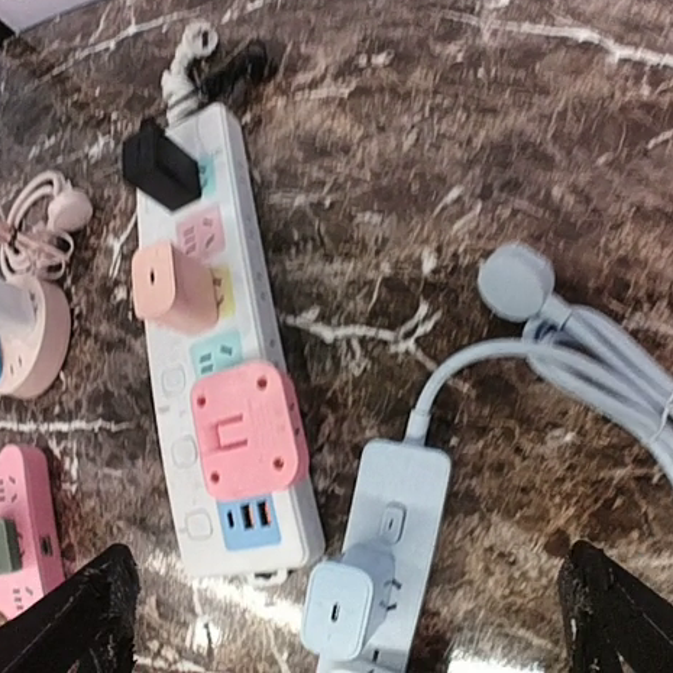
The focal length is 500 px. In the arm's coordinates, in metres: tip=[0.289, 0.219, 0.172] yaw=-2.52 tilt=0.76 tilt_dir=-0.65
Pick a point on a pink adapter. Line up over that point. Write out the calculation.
Pink adapter: at (246, 408)
Going straight down, the gripper lands at: (428, 512)
Offset right in the picture ~ -0.085 m
Offset up in the picture ~ 0.050 m
Picture right, in the arm's axes = (cos(yaw), sin(yaw)) = (cos(-2.52), sin(-2.52)) = (-0.813, -0.582)
Picture up, in the arm's axes = (-sin(yaw), cos(yaw)) = (0.582, -0.813)
Move = offset right * picture right + offset up * picture up = -0.085 * (-0.813, -0.582) + 0.050 * (0.582, -0.813) = (0.098, 0.009) m
Target = tip + move = (0.289, 0.219) + (0.098, 0.009) = (0.387, 0.228) m
Length of the move = sqrt(0.098**2 + 0.009**2) = 0.098 m
Lined up before the move (within 0.02 m)? 0.098 >= 0.02, so no
